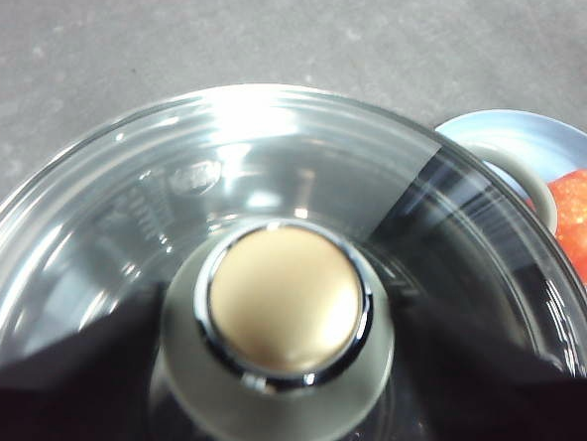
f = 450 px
> Wrist camera view: which way, up or down, to aim the gripper at the lid at column 204, row 165?
up
> Should you shift left or right to be lined up with the lid at column 204, row 165?
left
> How much further along its pointing direction must the tool tip go to reach the level of the lid at column 204, row 165? A rough figure will do.
10 centimeters
